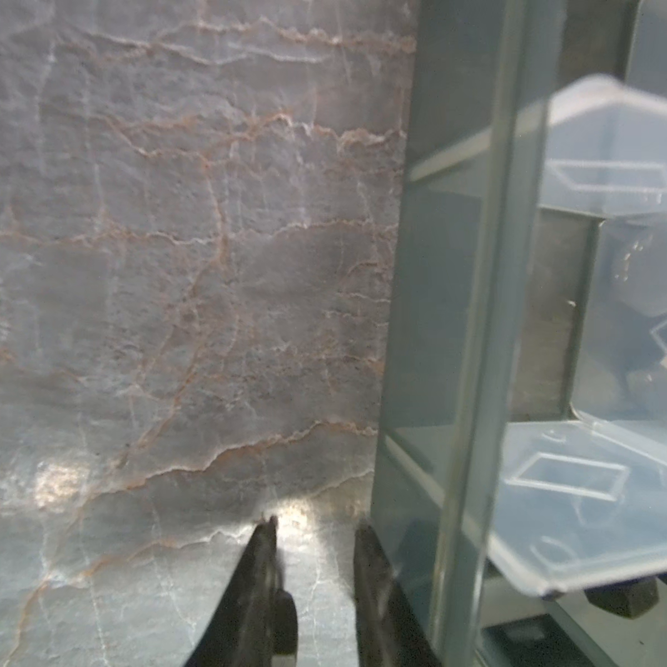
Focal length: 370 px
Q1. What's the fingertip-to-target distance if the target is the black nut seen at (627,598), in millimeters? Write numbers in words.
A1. One hundred four millimetres.

